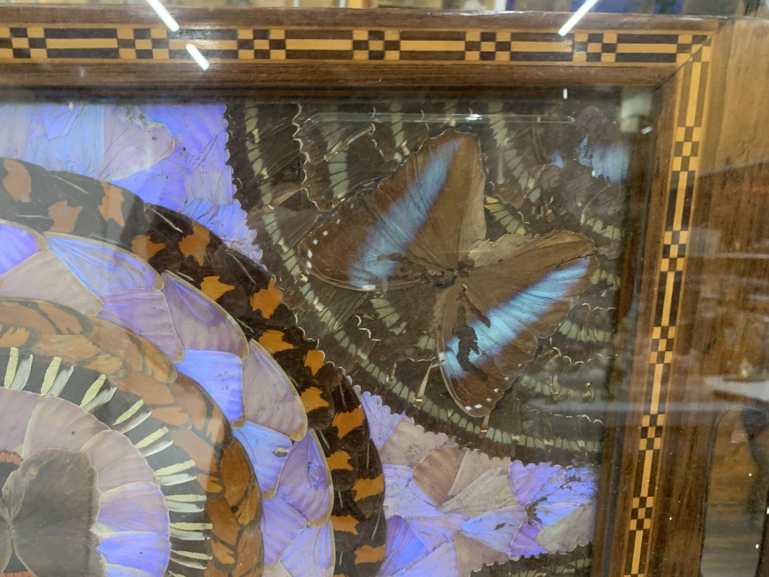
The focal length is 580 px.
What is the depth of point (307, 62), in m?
0.218
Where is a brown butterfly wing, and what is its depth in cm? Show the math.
Location: (508, 311)
Endpoints: (451, 392), (564, 231)
Apparent size = sqrt((564 - 451)^2 + (392 - 231)^2) = 197 px
Actual size ≈ 8.4 cm
Depth = focal length * actual size / apparent size = 580 * 8.4 / 197 = 24.7 cm
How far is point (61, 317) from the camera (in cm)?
23.4
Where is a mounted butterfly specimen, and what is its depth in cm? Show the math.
Location: (453, 269)
Endpoints: (354, 194), (545, 335)
Apparent size = sqrt((545 - 354)^2 + (335 - 194)^2) = 237 px
Actual size ≈ 9.9 cm
Depth = focal length * actual size / apparent size = 580 * 9.9 / 237 = 24.2 cm
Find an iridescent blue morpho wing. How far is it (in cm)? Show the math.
Location: (404, 221)
Endpoints: (320, 278), (481, 170)
Apparent size = sqrt((481 - 320)^2 + (278 - 170)^2) = 194 px
Actual size ≈ 8.0 cm
Depth = focal length * actual size / apparent size = 580 * 8.0 / 194 = 23.9 cm
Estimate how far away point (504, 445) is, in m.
0.258
